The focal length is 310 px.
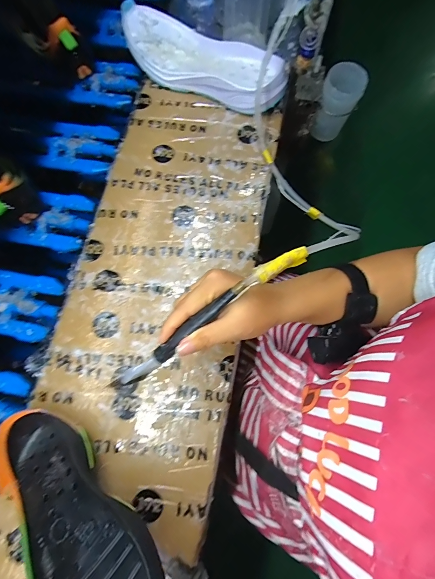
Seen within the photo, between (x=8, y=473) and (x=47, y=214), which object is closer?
(x=8, y=473)

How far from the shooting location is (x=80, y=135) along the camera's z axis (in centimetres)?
52.7

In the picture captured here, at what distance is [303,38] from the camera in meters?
0.486

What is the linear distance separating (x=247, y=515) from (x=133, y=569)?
0.232 meters

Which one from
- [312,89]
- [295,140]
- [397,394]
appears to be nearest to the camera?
[397,394]

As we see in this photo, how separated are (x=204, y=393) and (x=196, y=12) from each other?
663 mm

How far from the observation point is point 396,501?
0.176 m

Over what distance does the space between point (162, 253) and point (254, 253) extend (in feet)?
0.414

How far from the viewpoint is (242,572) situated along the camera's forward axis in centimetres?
104.3

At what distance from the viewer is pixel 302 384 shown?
356mm

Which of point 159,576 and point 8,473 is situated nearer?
point 159,576

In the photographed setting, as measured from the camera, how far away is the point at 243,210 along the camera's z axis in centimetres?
43.5

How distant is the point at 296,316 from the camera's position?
28.6cm

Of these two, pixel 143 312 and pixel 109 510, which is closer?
pixel 109 510

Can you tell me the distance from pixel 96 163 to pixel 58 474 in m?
0.446

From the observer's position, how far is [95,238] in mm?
429

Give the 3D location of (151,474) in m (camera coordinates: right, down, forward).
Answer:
(-0.075, 0.211, 0.349)

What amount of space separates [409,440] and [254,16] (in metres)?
0.579

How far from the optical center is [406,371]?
0.660 feet

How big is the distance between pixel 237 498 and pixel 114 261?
0.380 metres

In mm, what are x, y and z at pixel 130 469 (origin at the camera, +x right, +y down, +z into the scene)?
(-100, 207, 350)

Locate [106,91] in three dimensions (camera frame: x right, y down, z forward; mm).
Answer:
(-202, -362, 558)

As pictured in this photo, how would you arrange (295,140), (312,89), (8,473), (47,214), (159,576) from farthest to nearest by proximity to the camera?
1. (295,140)
2. (312,89)
3. (47,214)
4. (8,473)
5. (159,576)
